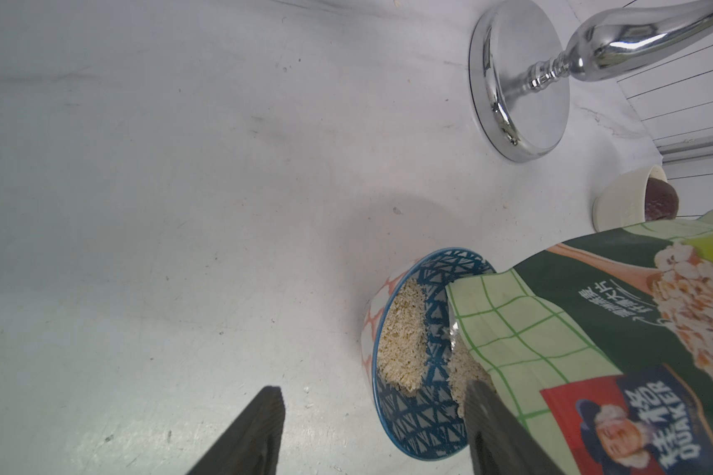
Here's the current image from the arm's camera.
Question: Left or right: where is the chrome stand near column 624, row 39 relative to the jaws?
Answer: right

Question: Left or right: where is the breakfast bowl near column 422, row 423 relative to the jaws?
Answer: right

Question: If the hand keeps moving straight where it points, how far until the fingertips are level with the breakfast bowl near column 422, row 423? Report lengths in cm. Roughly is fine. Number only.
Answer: 4

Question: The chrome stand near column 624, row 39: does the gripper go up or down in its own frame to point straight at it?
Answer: up

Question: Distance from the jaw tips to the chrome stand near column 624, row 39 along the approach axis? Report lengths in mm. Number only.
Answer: 193

